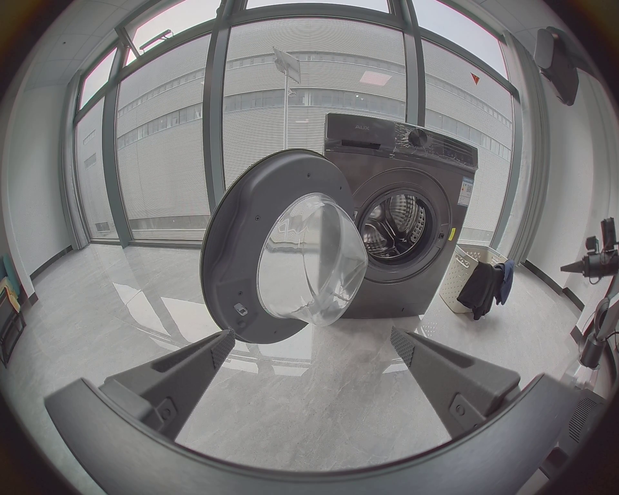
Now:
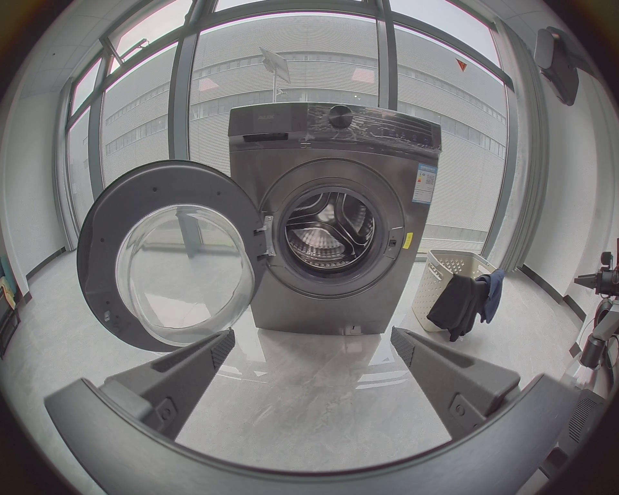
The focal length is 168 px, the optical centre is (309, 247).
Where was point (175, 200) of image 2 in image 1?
[316, 188]
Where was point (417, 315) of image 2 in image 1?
[445, 299]
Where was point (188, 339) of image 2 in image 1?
[301, 324]
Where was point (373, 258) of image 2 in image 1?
[426, 248]
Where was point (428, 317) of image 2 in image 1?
[458, 299]
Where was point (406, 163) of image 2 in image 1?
[456, 176]
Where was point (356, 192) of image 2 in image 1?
[422, 195]
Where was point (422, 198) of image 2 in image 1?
[463, 202]
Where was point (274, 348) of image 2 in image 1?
[337, 333]
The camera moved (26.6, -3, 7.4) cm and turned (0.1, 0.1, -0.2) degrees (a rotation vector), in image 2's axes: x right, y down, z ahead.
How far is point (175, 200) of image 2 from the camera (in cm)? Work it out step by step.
Match in image 1: (316, 188)
Lens distortion: too large to triangulate
Estimated depth ≈ 25.5 cm
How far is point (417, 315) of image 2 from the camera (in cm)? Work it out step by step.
Match in image 1: (445, 299)
Lens distortion: too large to triangulate
Estimated depth ≈ 76.0 cm
